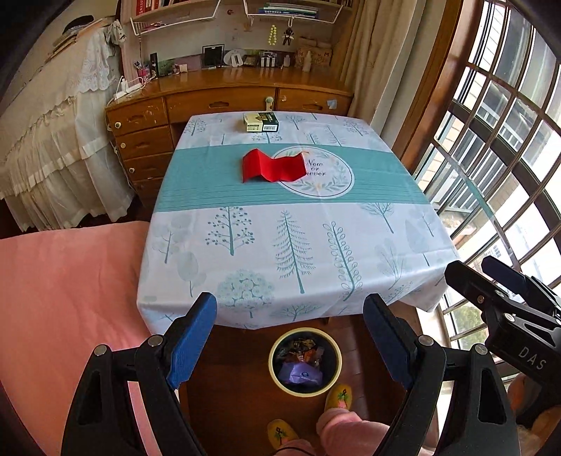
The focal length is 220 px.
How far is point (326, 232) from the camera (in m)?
0.405
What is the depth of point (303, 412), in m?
0.723
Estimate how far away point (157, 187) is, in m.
1.116
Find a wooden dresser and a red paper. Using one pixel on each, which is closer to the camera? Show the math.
Wooden dresser: pixel (147, 121), depth ~ 76.8 cm
Red paper: pixel (256, 163), depth ~ 45.8 cm
Depths: 45.8 < 76.8
Answer: red paper
